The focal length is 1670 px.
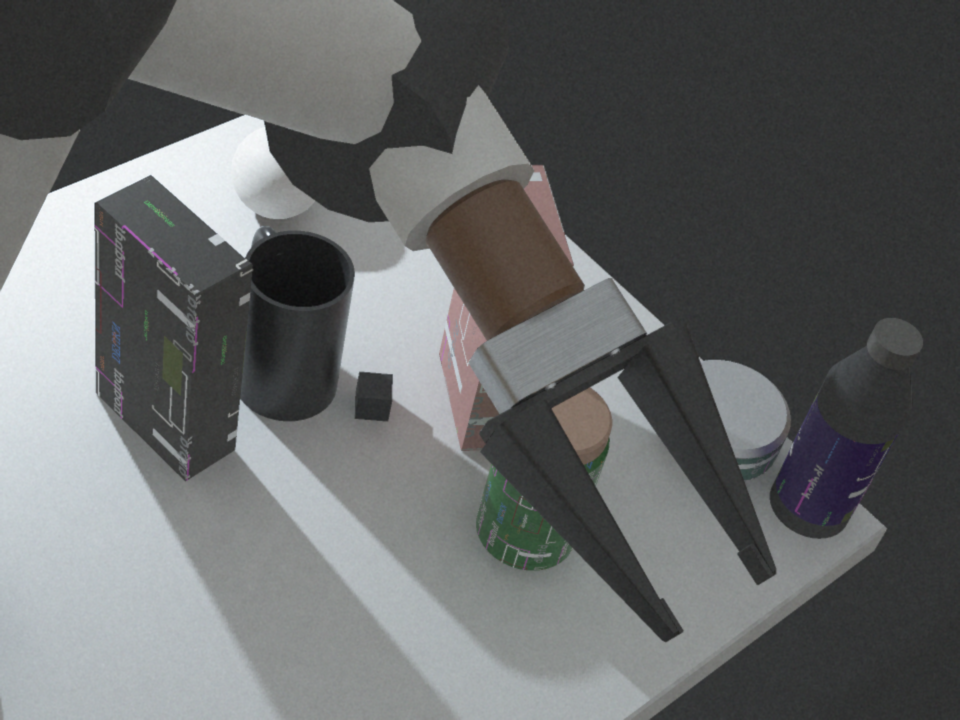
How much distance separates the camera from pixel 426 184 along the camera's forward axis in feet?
2.346

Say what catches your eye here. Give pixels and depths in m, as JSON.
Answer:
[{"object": "mug", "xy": [292, 336], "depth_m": 1.027}, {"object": "cube", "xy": [373, 396], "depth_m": 1.087}]

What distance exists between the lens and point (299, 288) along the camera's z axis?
3.577ft

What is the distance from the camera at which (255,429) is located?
1.081 meters

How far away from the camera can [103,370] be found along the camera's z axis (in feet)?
3.452

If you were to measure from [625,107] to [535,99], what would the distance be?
15.1 centimetres

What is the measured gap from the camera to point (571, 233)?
8.271 feet

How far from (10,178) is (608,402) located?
24.17 inches

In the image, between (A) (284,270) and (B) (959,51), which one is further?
(B) (959,51)

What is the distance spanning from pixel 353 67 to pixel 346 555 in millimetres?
434

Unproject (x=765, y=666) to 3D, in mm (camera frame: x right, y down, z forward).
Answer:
(354, 380, 2065)

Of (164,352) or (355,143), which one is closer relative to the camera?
(355,143)

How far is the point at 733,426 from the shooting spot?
1105 mm

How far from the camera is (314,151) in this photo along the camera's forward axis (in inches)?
28.90

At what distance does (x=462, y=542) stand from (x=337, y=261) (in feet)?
0.638

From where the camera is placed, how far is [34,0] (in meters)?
0.505

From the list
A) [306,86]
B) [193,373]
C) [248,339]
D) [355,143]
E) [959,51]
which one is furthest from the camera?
[959,51]

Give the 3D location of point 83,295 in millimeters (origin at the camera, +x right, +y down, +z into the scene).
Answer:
(-269, -44, 1132)
